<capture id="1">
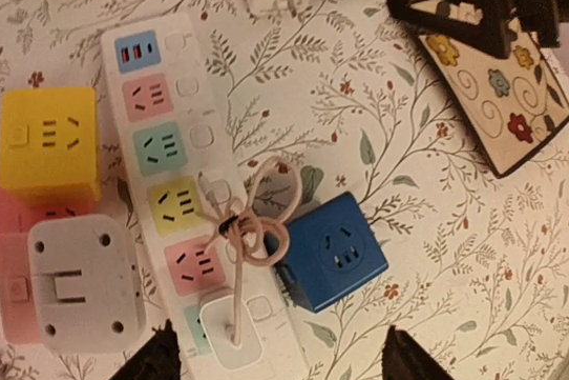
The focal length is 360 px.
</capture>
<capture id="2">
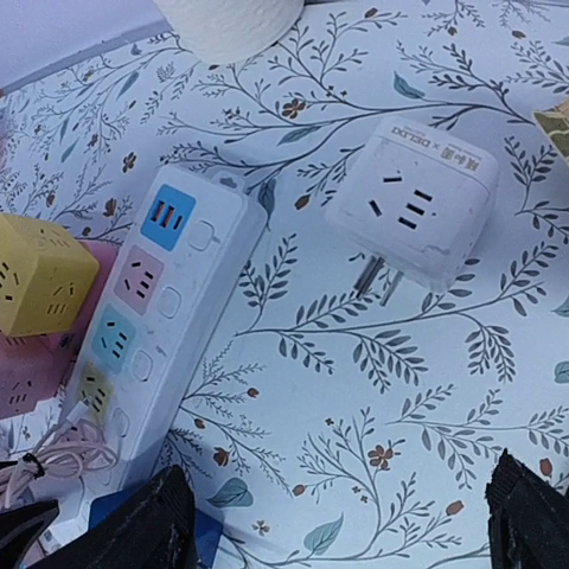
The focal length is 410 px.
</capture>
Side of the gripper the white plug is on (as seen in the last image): right
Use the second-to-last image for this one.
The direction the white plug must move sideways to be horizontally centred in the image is right.
